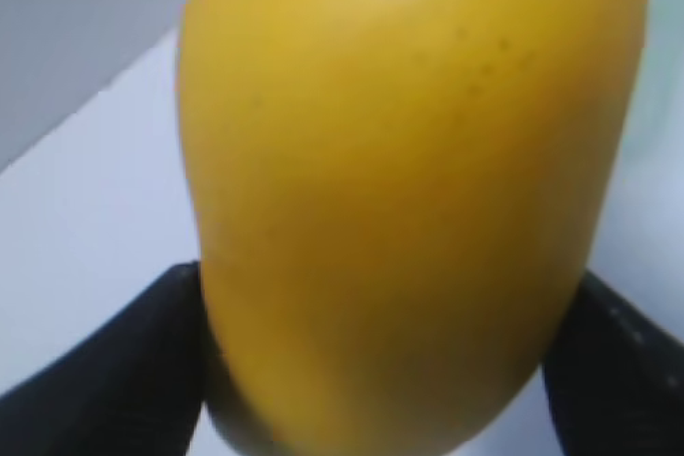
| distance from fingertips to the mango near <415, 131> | 6.1 centimetres |
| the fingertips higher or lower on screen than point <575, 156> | lower |
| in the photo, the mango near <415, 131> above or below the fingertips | above |
